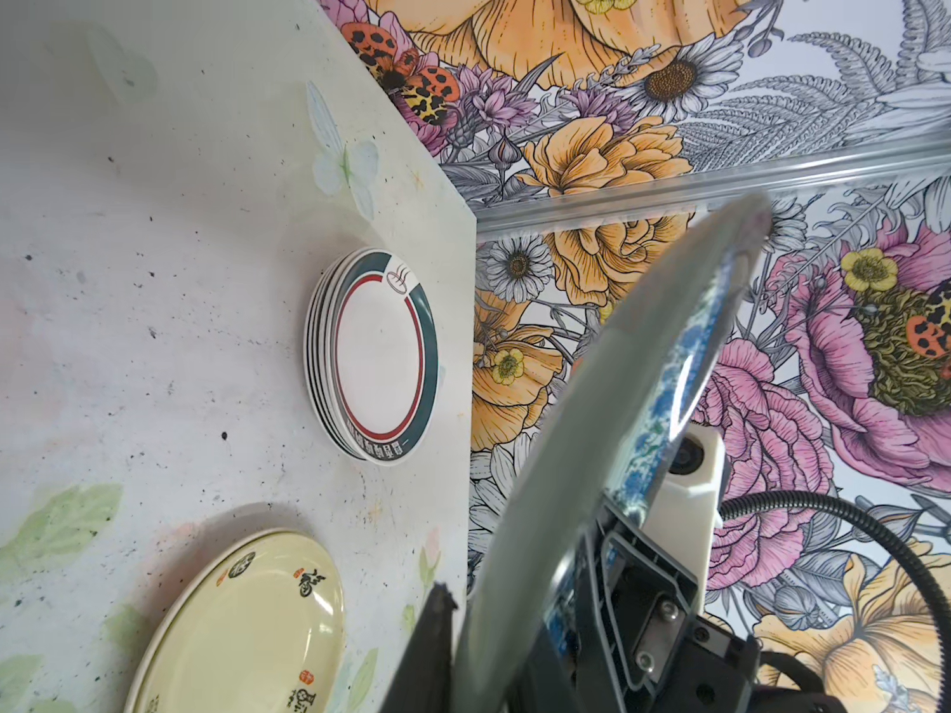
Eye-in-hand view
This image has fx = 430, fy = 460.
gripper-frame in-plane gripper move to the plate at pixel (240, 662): 153 millimetres to the left, then 196 millimetres down.
